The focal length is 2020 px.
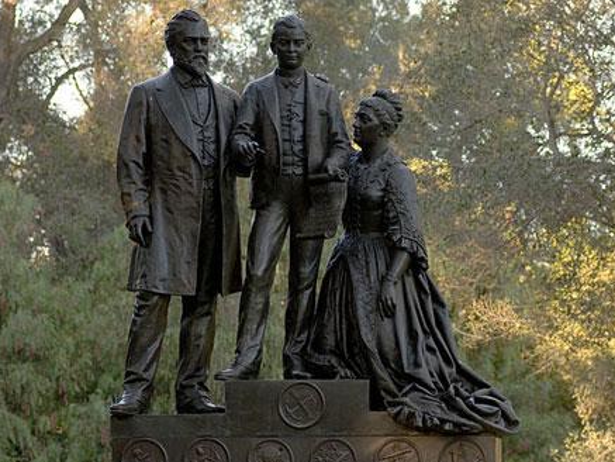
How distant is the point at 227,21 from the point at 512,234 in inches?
408

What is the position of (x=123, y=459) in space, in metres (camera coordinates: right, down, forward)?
(-0.90, 1.12, 9.95)

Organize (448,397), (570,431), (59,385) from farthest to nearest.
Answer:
1. (570,431)
2. (59,385)
3. (448,397)

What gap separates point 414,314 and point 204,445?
1242 millimetres

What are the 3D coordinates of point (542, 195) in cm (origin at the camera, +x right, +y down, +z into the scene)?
(210, -32, 1801)

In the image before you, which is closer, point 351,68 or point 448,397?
point 448,397

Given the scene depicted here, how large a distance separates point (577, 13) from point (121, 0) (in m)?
11.4

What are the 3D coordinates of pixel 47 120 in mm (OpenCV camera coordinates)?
(-3736, -1586, 29011)

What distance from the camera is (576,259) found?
18.8 m

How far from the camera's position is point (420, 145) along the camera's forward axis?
66.1 ft

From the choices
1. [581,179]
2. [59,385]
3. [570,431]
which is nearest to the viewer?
[581,179]

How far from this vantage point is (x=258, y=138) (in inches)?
406

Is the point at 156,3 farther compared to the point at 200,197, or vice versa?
the point at 156,3

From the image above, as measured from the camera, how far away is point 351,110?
27190 millimetres

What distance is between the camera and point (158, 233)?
10.1 metres

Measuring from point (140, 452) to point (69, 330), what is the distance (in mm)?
12466

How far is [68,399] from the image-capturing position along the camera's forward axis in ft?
73.0

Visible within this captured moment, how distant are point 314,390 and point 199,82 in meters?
1.72

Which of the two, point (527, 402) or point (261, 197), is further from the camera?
point (527, 402)

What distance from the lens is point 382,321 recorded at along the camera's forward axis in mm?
10089

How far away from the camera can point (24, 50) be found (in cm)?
2833

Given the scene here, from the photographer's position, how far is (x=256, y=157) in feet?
33.7

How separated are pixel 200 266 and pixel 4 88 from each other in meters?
18.6
